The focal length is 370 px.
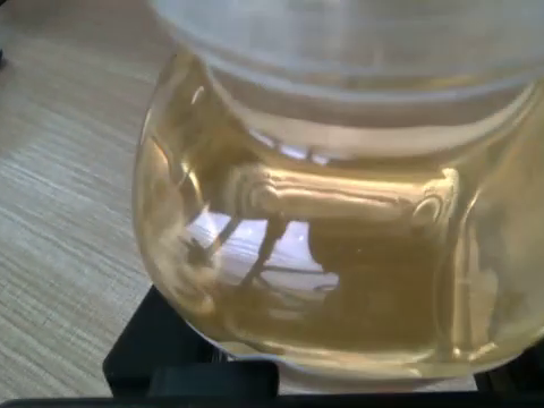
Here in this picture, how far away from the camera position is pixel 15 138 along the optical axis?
0.289 m

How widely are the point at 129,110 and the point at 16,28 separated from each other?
0.172 m

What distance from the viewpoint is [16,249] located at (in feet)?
0.765

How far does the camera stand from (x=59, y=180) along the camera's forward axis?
0.852 feet

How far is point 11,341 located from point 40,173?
4.50 inches

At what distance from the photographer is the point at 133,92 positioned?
0.303m

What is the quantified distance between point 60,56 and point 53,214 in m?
0.179

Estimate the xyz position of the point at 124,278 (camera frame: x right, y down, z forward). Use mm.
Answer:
(-81, 41, 212)

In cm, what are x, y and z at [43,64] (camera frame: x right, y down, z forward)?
(-19.9, -12.3, 34.0)

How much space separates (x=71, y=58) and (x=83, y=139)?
11.0 centimetres

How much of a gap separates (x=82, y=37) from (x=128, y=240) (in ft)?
0.786

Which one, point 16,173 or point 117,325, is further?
point 16,173

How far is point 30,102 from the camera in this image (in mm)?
311

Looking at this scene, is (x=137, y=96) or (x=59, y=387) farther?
(x=137, y=96)

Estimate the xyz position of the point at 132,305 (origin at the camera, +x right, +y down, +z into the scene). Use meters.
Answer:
(-0.073, 0.053, 0.202)

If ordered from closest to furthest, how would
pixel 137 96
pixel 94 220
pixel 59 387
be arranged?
pixel 59 387
pixel 94 220
pixel 137 96

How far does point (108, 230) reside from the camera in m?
0.231

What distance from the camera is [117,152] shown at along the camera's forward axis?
26.7 centimetres

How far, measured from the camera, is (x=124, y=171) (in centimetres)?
25.5

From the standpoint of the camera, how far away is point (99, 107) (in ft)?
0.978

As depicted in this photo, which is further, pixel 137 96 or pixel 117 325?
pixel 137 96

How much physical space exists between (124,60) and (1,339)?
0.231 m

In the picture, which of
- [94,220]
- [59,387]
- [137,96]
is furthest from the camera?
[137,96]
